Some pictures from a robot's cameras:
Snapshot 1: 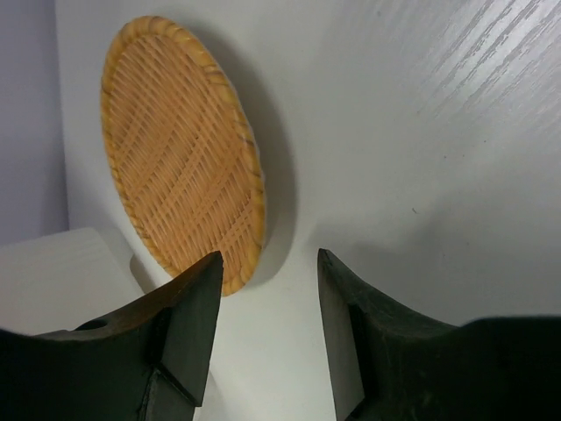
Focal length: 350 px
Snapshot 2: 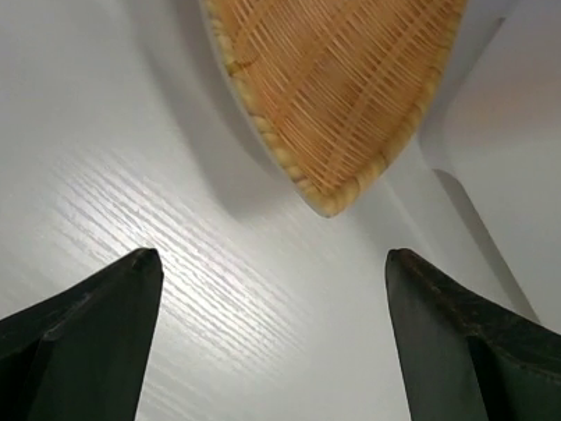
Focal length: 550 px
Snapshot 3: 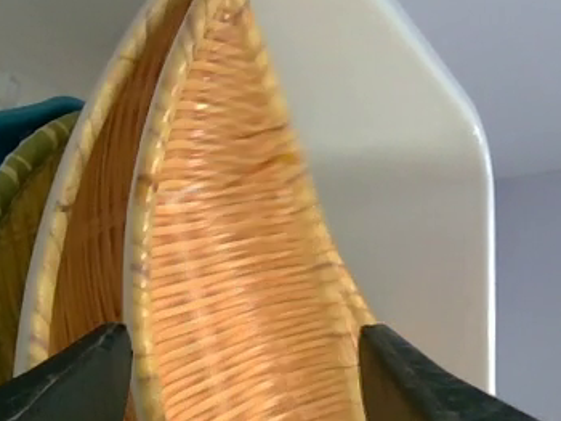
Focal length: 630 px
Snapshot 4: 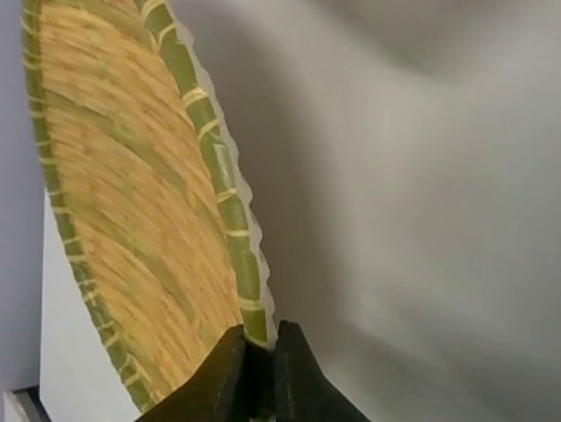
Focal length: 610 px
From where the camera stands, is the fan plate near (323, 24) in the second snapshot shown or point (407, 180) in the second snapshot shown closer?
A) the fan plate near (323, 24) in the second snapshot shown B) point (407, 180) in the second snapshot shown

A) the fan plate near (323, 24) in the second snapshot shown

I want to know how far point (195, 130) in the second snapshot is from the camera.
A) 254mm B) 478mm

A) 254mm

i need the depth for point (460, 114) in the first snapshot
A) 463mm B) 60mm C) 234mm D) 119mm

D) 119mm

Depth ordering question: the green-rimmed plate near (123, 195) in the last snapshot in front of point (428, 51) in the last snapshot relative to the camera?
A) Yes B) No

B) No

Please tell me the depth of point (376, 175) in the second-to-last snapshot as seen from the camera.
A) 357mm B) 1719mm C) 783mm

A) 357mm

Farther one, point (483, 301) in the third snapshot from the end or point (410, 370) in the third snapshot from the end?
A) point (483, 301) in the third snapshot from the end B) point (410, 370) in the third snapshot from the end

B) point (410, 370) in the third snapshot from the end

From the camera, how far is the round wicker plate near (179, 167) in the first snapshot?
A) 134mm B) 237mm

B) 237mm

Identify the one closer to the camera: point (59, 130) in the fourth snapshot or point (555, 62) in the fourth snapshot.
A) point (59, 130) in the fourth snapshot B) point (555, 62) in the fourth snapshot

B) point (555, 62) in the fourth snapshot

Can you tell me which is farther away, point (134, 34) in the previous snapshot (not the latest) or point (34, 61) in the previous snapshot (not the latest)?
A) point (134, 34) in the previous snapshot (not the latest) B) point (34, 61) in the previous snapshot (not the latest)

B) point (34, 61) in the previous snapshot (not the latest)

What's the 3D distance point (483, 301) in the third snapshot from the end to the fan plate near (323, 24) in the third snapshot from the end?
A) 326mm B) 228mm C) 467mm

B) 228mm

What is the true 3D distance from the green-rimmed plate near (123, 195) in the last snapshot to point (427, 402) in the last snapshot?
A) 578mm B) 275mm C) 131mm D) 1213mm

C) 131mm

